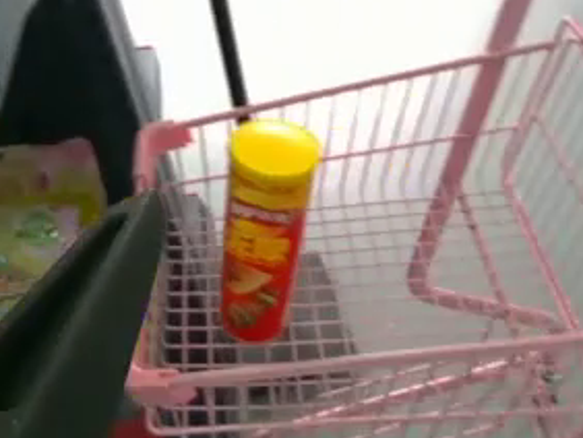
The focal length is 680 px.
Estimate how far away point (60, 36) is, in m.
0.60
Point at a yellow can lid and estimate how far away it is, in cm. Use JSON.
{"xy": [273, 145], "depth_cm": 50.4}
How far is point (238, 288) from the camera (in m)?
0.58
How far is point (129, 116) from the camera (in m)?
0.67
